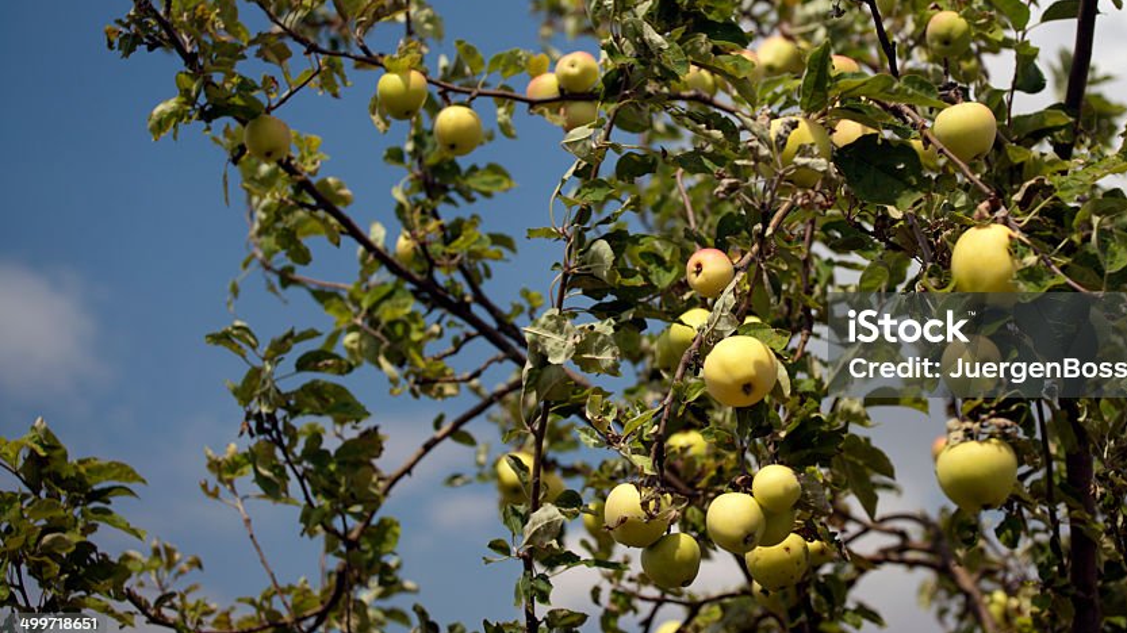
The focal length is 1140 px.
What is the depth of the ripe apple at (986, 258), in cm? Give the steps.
Edges: (983, 225), (982, 293)
True size ≈ 12.4 cm
Apparent size = √((983 − 982)² + (293 − 225)²) = 68 px
Distance from the camera = focal length × true size / apparent size = 1140 × 12.4 / 68 = 207.9 cm
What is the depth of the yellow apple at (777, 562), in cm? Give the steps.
Edges: (750, 576), (808, 552)
True size ≈ 14.2 cm
Apparent size = √((808 − 750)² + (576 − 552)²) = 63 px
Distance from the camera = focal length × true size / apparent size = 1140 × 14.2 / 63 = 257.0 cm
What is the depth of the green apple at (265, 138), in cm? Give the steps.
Edges: (243, 138), (292, 138)
True size ≈ 14.3 cm
Apparent size = 292 − 243 = 49 px
Distance from the camera = focal length × true size / apparent size = 1140 × 14.3 / 49 = 332.7 cm
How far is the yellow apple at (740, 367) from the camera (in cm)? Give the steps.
Edges: (702, 371), (778, 371)
True size ≈ 15.0 cm
Apparent size = 778 − 702 = 76 px
Distance from the camera = focal length × true size / apparent size = 1140 × 15.0 / 76 = 225.0 cm
